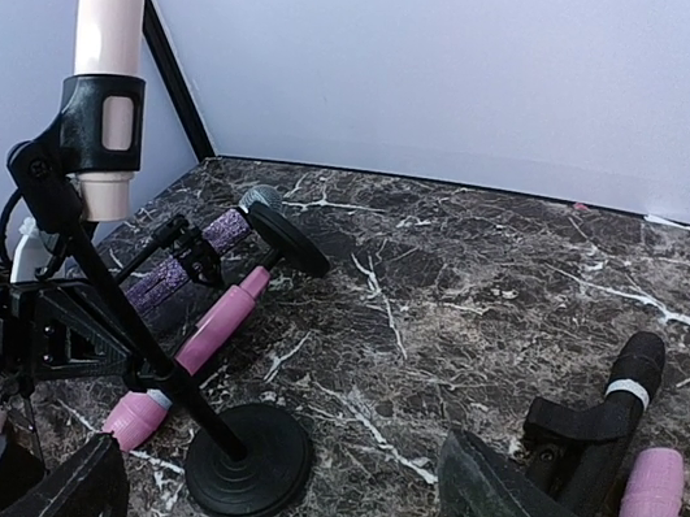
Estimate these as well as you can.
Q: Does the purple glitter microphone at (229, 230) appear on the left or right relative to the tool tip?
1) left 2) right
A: 1)
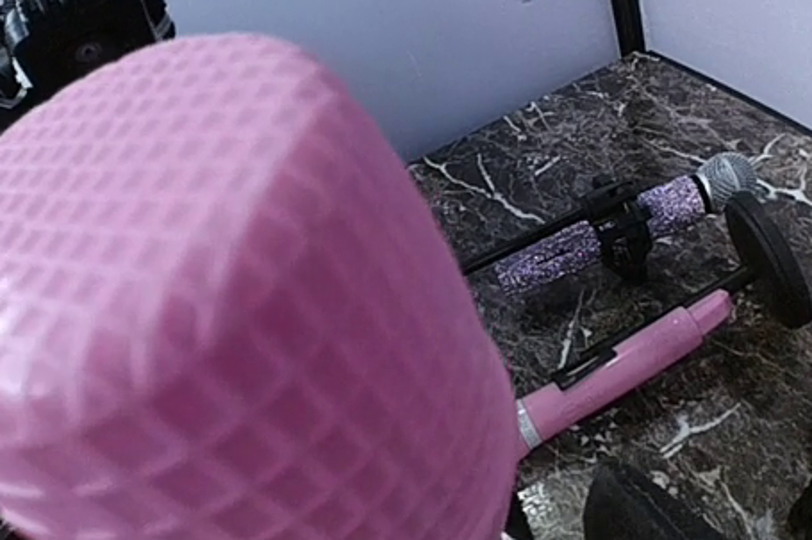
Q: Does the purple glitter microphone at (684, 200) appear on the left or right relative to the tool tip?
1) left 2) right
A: 2)
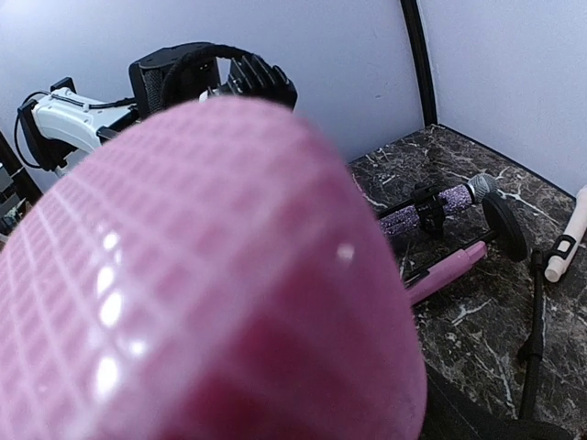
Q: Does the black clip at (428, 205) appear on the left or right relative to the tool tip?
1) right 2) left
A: 1)
